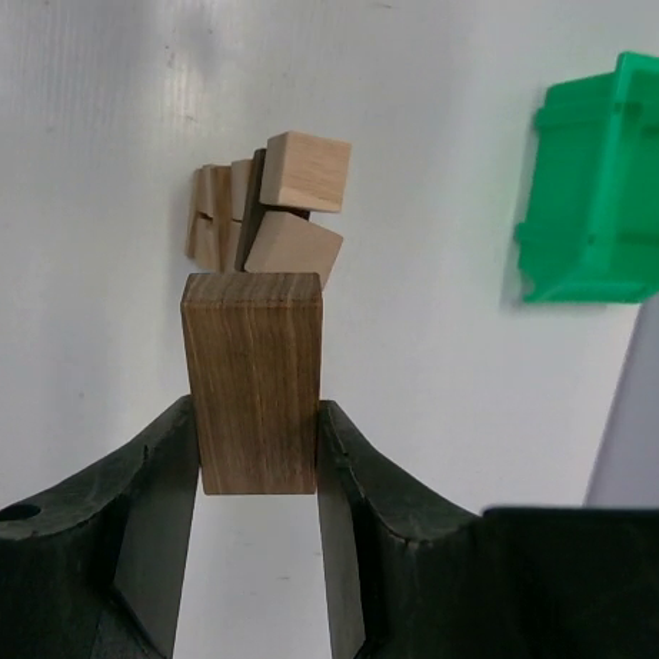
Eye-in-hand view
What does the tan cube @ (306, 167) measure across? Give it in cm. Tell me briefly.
Side to side, the width of the tan cube @ (306, 167) is about 3.6 cm.

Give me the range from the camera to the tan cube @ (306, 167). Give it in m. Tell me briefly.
The tan cube @ (306, 167) appears at a camera distance of 0.238 m.

